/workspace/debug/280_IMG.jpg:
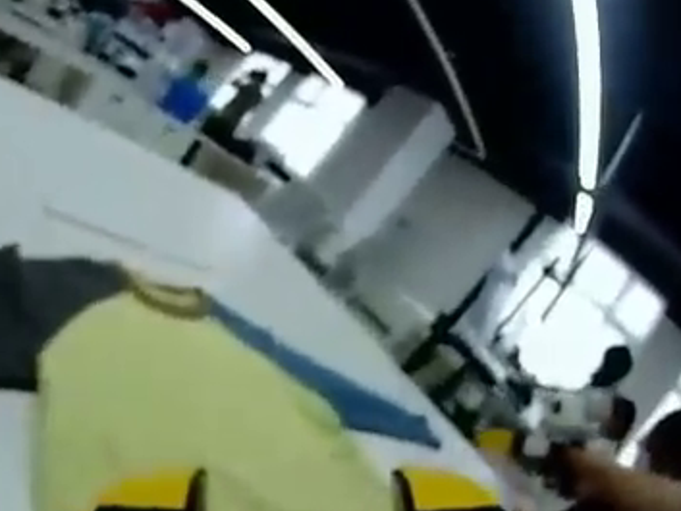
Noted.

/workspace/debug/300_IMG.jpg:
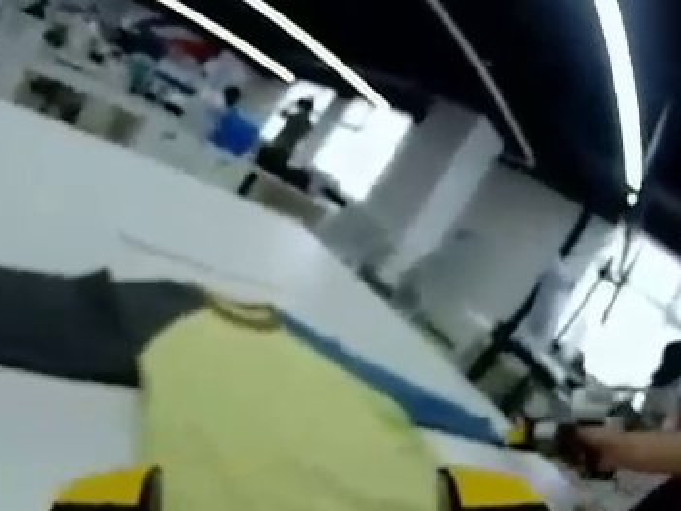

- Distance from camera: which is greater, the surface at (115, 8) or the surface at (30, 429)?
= surface at (115, 8)
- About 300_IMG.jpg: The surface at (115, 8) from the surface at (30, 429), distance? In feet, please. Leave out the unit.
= 21.1
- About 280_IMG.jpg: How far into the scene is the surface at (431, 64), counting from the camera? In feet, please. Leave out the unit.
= 13.7
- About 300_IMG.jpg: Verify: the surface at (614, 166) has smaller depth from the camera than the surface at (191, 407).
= no
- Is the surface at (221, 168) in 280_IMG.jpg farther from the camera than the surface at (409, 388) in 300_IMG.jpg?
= yes
